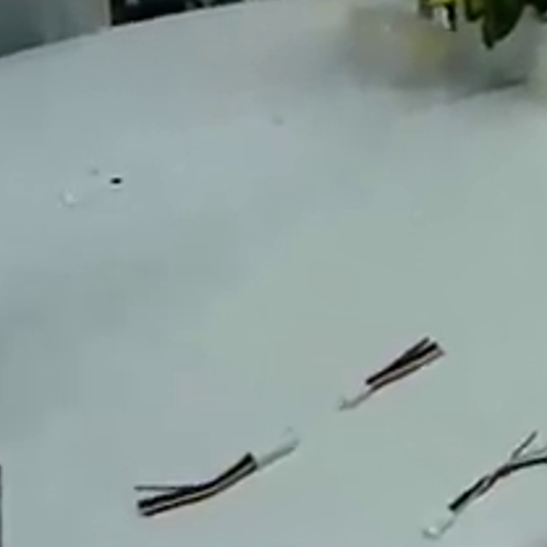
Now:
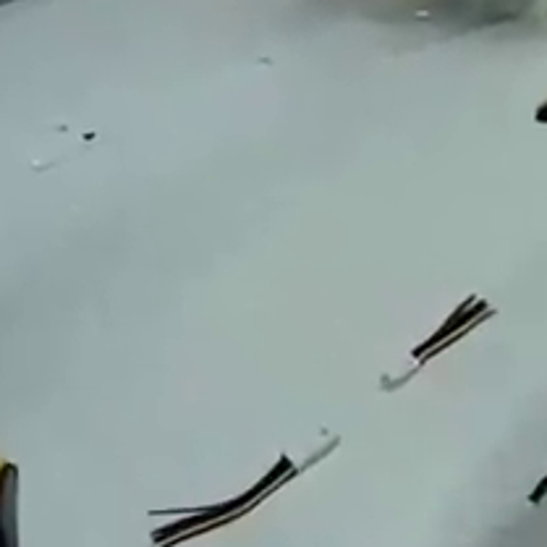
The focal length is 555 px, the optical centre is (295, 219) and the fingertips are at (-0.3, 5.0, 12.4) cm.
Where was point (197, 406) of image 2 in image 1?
[185, 408]
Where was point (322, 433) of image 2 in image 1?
[286, 432]
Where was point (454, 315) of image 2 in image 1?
[408, 352]
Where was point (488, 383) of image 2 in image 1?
[432, 410]
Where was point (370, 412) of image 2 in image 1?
[327, 425]
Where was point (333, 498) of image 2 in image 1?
[288, 492]
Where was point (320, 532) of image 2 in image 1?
[273, 519]
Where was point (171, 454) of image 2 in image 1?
[160, 443]
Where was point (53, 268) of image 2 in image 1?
[75, 288]
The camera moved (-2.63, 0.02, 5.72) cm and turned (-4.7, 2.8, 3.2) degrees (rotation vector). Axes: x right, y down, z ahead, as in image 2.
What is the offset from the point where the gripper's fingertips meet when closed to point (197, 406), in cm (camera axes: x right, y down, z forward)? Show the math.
Match in image 1: (185, 408)
Lens distortion: too large to triangulate
Depth ≈ 24.4 cm
Right of the camera ≈ -4.6 cm
Down from the camera ≈ 8.7 cm
Offset = (right, down, depth) - fingertips = (-4.6, 8.7, 24.4) - (-0.3, 5.0, 12.4) = (-4.3, 3.7, 12.0) cm
Between the fingers? no
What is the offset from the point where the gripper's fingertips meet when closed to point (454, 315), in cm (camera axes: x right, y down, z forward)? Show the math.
Match in image 1: (408, 352)
Lens distortion: small
With the camera's turn undone = (408, 352) rotated by (4.7, -2.8, -3.2) degrees = (384, 298)
Shift in x = 384 - 454 = -70 px
Pixels from centre = 384 - 295 = 89 px
Depth = (focal length * move right - pixels from centre * move ahead) / shift = (555 * (-2.63) - 89 * 5.72) / (-70) = (-1459.65 - 509.08) / (-70) = -1968.73 / (-70) = 28.1 cm
Right of the camera ≈ 8.3 cm
Down from the camera ≈ 5.1 cm
Offset = (right, down, depth) - fingertips = (8.3, 5.1, 28.1) - (-0.3, 5.0, 12.4) = (8.6, 0.1, 15.7) cm
Between the fingers? no
